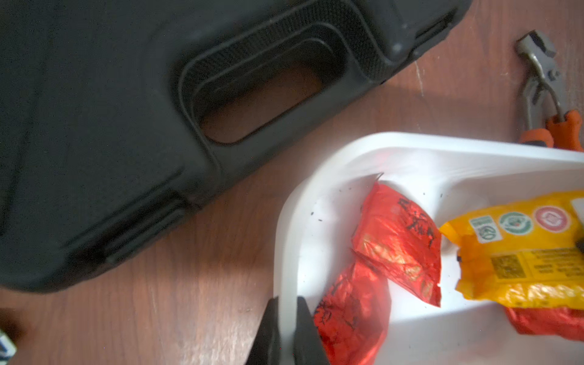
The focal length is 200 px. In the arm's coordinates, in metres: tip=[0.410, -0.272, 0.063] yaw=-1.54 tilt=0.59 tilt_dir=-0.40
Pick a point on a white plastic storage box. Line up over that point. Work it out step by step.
White plastic storage box: pixel (469, 331)
Spot straight below the gripper: (269, 270)
Error right in the image ≈ 0.172 m
Error up in the image ≈ -0.060 m
Image right, in the arm's axes = (cos(yaw), sin(yaw)) = (cos(-1.54), sin(-1.54)) = (0.031, -1.000)
Image up, in the arm's axes = (-sin(yaw), cos(yaw)) = (1.000, 0.031)
Move = error right * image right + error up * image up = 0.172 * (0.031, -1.000) + (-0.060) * (1.000, 0.031) = (-0.055, -0.174) m
Target = tip + move = (0.410, -0.272) + (-0.055, -0.174) = (0.355, -0.446) m
Distance to move = sqrt((-0.055)^2 + (-0.174)^2) = 0.182 m
Lined up before the move (within 0.02 m)? 0.182 >= 0.02, so no
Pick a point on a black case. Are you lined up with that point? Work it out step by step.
Black case: pixel (116, 72)
Spot straight below the gripper: (269, 270)
Error right in the image ≈ -0.063 m
Error up in the image ≈ 0.083 m
Image right, in the arm's axes = (cos(yaw), sin(yaw)) = (cos(-1.54), sin(-1.54)) = (0.031, -1.000)
Image up, in the arm's axes = (-sin(yaw), cos(yaw)) = (1.000, 0.031)
Move = error right * image right + error up * image up = -0.063 * (0.031, -1.000) + 0.083 * (1.000, 0.031) = (0.081, 0.066) m
Target = tip + move = (0.410, -0.272) + (0.081, 0.066) = (0.491, -0.206) m
Distance to move = sqrt(0.081^2 + 0.066^2) = 0.104 m
Lined up (within 0.02 m)? 0.104 >= 0.02, so no
